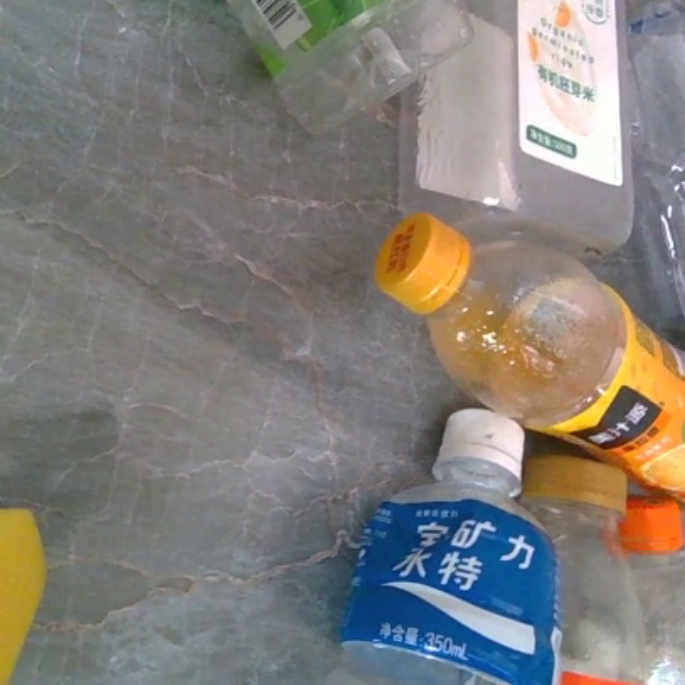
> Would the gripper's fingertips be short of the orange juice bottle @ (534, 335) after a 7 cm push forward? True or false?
True.
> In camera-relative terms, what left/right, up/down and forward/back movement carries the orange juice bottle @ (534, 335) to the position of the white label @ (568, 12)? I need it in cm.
2.2 cm right, 12.2 cm up, 3.3 cm forward.
